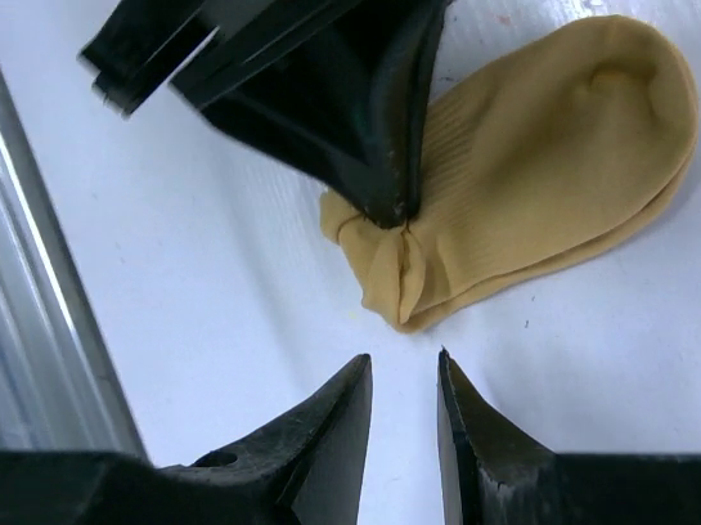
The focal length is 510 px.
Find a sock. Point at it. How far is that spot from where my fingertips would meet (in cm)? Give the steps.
Where the fingertips would meet: at (402, 369), depth ≈ 14.9 cm
Sock: at (560, 148), depth ≈ 17.3 cm
Forward = object depth - fingertip depth = 17.3 - 14.9 = 2.4 cm
Right of the fingertips ≈ 5.3 cm
Down from the fingertips ≈ -7.3 cm
Distance = √(forward² + right² + down²) = √(2.4² + 5.3² + (-7.3)²) = 9.3 cm
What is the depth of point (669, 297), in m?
0.176
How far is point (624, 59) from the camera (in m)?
0.158
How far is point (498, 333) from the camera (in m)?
0.199
